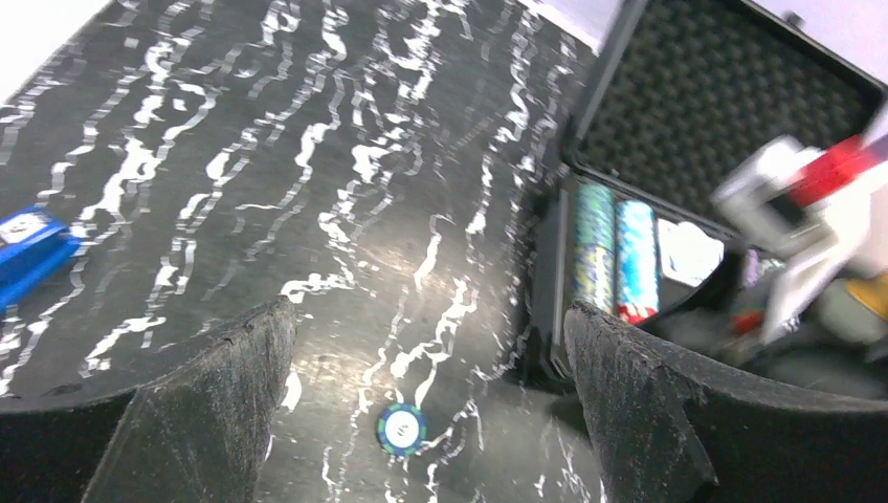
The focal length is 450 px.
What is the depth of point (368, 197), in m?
0.420
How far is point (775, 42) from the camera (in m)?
0.466
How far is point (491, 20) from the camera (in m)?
0.573
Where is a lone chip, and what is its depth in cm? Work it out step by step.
Location: (402, 429)
Endpoints: (376, 429), (426, 429)
Apparent size = 426 - 376 = 50 px
Physical size ~ 4.1 cm
Distance = focal length * physical size / apparent size = 450 * 4.1 / 50 = 36.9 cm
